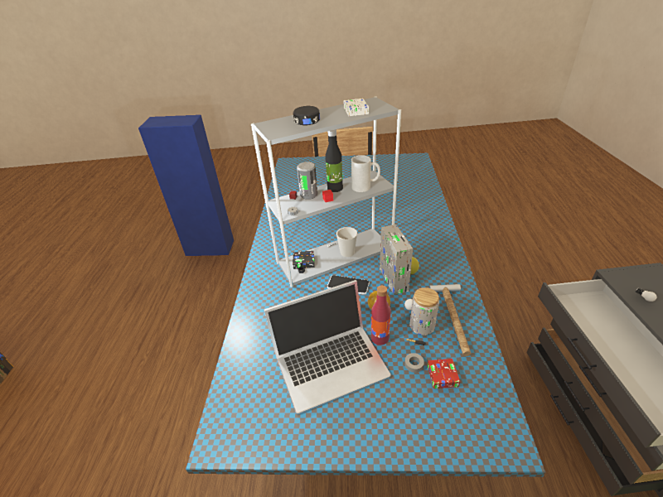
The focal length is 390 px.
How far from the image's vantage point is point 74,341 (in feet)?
8.047

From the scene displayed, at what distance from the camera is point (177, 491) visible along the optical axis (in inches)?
69.08

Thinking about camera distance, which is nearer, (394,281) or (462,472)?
(462,472)

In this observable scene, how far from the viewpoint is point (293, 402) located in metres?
1.145

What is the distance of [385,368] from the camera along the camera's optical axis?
1.219 meters

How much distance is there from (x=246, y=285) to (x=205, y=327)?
43.08 inches

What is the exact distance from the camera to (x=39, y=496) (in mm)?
1768

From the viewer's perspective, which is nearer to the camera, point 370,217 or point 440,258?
point 440,258

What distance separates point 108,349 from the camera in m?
2.389

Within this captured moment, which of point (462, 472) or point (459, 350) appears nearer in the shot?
point (462, 472)

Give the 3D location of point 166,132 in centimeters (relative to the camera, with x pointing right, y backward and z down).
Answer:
(-101.2, -242.3, -71.7)

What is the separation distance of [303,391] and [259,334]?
28.4 centimetres

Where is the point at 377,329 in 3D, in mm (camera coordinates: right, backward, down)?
(147, -1255, 258)

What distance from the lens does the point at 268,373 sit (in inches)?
48.75

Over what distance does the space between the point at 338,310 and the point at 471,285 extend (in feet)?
1.823

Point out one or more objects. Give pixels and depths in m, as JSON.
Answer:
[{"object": "can", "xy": [307, 180], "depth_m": 1.399}, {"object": "box", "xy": [395, 258], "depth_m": 1.372}]

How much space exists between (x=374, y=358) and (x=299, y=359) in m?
0.238

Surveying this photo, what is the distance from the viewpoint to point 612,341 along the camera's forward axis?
1686mm
